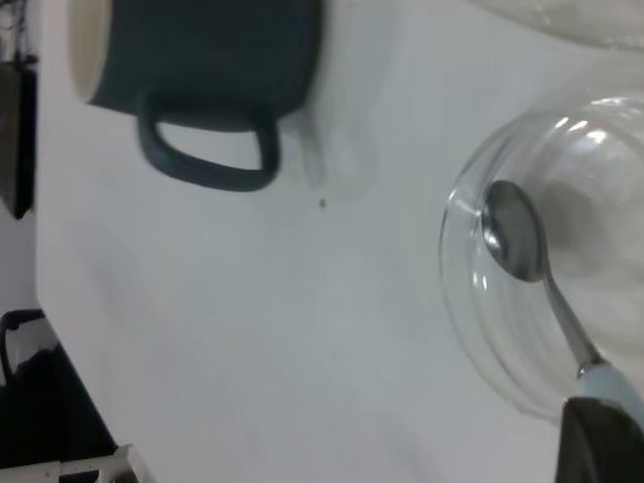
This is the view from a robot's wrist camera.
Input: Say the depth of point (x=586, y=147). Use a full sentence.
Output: Point (x=586, y=147) has a depth from the camera of 0.197 m.
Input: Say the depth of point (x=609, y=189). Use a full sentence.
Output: Point (x=609, y=189) has a depth from the camera of 0.192 m.
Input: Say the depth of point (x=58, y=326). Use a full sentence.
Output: Point (x=58, y=326) has a depth from the camera of 0.806 m.
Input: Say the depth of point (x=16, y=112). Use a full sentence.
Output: Point (x=16, y=112) has a depth from the camera of 1.277 m.
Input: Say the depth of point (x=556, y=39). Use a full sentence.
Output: Point (x=556, y=39) has a depth from the camera of 0.207 m.
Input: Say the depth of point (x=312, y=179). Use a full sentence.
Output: Point (x=312, y=179) has a depth from the camera of 0.328 m.
